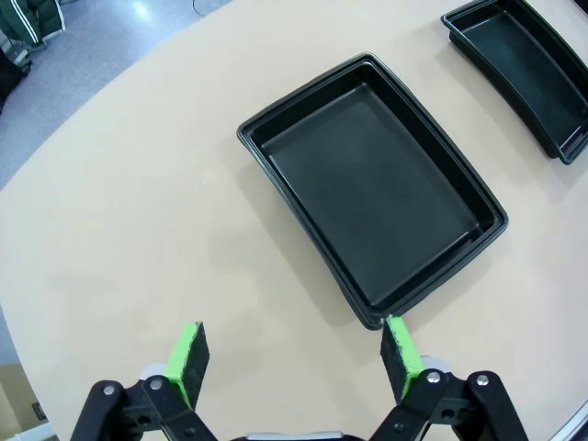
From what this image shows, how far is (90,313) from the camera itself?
0.902 feet

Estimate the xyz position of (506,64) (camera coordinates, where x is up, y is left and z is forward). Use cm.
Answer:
(17.1, -22.6, 27.1)

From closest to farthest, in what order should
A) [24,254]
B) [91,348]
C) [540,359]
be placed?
[540,359] < [91,348] < [24,254]

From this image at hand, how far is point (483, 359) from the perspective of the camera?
0.231 metres

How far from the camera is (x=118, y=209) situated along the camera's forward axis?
290 millimetres

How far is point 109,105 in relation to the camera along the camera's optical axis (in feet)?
1.039

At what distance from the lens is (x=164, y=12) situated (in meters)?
1.405

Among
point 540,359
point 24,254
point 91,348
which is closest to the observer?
point 540,359

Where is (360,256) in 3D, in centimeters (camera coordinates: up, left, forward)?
(-2.5, -5.2, 25.8)

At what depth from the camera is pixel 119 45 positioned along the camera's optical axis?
1.400 meters

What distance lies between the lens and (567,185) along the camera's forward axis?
0.806ft

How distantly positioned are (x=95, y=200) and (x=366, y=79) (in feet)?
0.952

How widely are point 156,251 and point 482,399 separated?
0.886 ft

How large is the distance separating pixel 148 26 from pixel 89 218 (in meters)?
1.617

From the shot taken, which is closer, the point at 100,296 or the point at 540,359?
the point at 540,359

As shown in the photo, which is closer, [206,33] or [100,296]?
[100,296]

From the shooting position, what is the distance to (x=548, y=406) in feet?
0.693

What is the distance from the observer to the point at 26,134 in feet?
4.559

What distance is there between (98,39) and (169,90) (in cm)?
176.0

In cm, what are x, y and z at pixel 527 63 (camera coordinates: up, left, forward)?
(17.9, -25.9, 27.0)

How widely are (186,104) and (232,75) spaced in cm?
5.4

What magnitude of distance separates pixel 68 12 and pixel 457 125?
8.501 ft

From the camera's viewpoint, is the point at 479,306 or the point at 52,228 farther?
the point at 52,228
